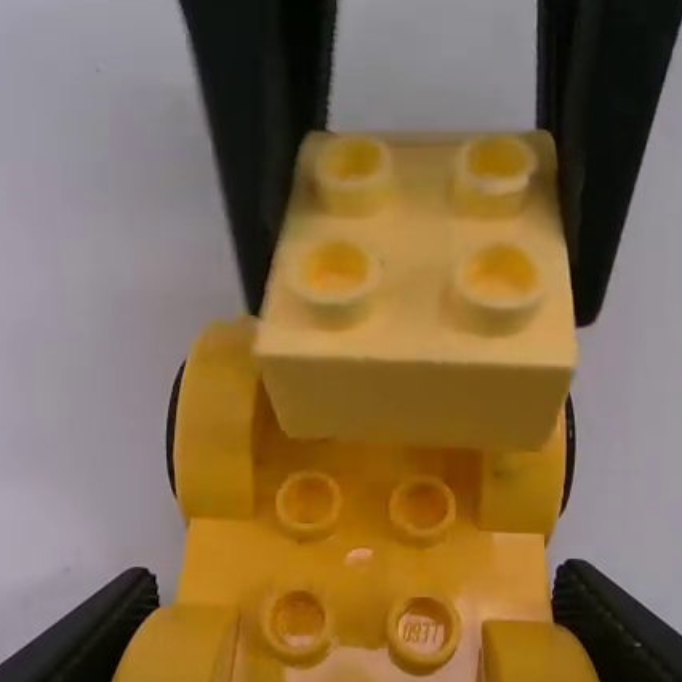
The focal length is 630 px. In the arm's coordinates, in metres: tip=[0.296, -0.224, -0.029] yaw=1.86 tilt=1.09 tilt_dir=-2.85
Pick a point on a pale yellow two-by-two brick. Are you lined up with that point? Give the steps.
Pale yellow two-by-two brick: pixel (417, 367)
Spot straight below the gripper: (356, 599)
Offset right in the image ≈ 0.007 m
Offset up in the image ≈ 0.008 m
Image right, in the arm's axes = (cos(yaw), sin(yaw)) = (cos(1.86), sin(1.86)) = (-0.285, 0.958)
Image up, in the arm's axes = (-sin(yaw), cos(yaw)) = (-0.958, -0.285)
Move = offset right × image right + offset up × image up = 0.007 × (-0.285, 0.958) + 0.008 × (-0.958, -0.285) = (-0.010, 0.004) m
New position = tip + move = (0.296, -0.224) + (-0.010, 0.004) = (0.286, -0.220) m
Length of the move = √((-0.010)² + 0.004²) = 0.011 m
Lined up (within 0.02 m)? 0.011 < 0.02, so yes
